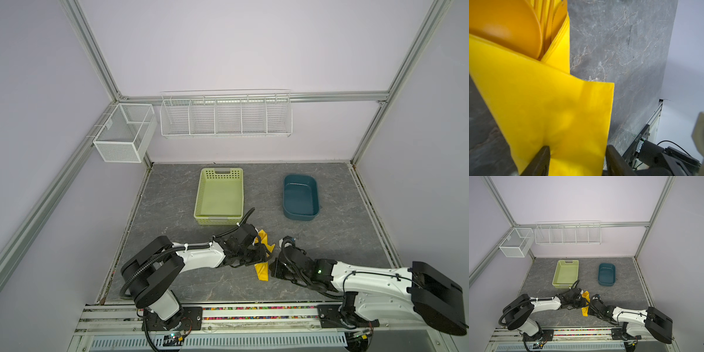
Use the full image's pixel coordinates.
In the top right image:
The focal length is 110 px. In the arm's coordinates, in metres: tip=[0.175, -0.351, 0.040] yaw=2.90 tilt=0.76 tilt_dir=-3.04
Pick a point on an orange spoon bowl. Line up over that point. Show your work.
Orange spoon bowl: pixel (496, 27)
Spot straight below the gripper: (557, 137)
Error right in the picture ≈ -0.041 m
Error up in the picture ≈ 0.092 m
Picture right, in the arm's axes = (cos(yaw), sin(yaw)) = (cos(2.90), sin(2.90)) = (-0.971, 0.239)
Picture up, in the arm's axes = (-sin(yaw), cos(yaw)) = (-0.239, -0.971)
Move = error right × picture right + error up × picture up = -0.041 × (-0.971, 0.239) + 0.092 × (-0.239, -0.971) = (0.018, -0.099) m
Target = tip + move = (0.175, -0.351) + (0.018, -0.099) = (0.193, -0.450) m
Length of the move = √(0.018² + (-0.099)²) = 0.101 m
Lined up already (within 0.02 m)? 0.101 ≥ 0.02, so no
